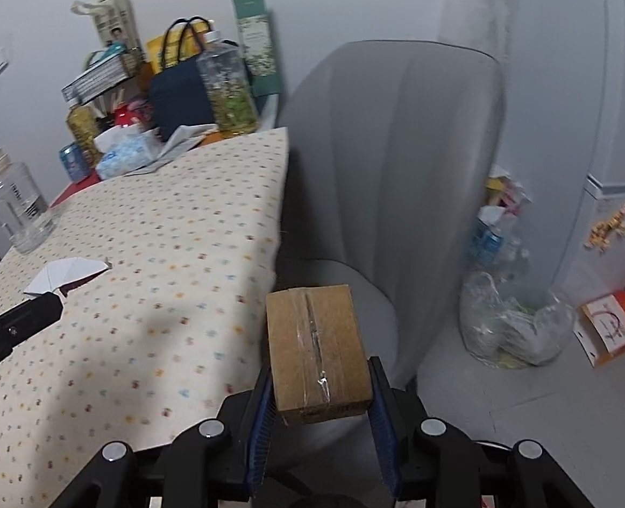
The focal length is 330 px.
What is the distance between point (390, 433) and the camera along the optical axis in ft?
0.24

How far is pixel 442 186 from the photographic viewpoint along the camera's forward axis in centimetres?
37.4

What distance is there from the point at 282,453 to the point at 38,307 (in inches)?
16.80

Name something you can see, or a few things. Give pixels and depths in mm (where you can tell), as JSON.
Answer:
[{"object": "grey chair", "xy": [388, 154], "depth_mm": 527}, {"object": "orange-and-white box", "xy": [611, 326]}, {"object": "small cardboard box", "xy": [315, 353], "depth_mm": 102}]

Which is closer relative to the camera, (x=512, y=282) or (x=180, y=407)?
(x=180, y=407)

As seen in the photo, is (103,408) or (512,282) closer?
(103,408)

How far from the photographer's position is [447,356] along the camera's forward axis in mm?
953

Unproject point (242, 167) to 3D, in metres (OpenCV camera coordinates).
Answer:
(-0.111, -0.138, 0.504)

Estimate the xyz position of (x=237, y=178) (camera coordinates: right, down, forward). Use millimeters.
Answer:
(-111, -113, 476)

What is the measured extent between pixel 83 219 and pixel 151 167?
17.4cm

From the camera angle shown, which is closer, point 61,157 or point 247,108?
point 247,108

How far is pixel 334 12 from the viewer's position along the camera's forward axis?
2.624ft

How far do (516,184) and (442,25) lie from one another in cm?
58.0

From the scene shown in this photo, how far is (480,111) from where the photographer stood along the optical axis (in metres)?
0.32

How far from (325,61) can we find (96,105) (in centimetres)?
73.4

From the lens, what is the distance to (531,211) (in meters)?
0.90

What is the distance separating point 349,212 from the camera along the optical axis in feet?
2.15

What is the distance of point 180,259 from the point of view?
0.35 metres
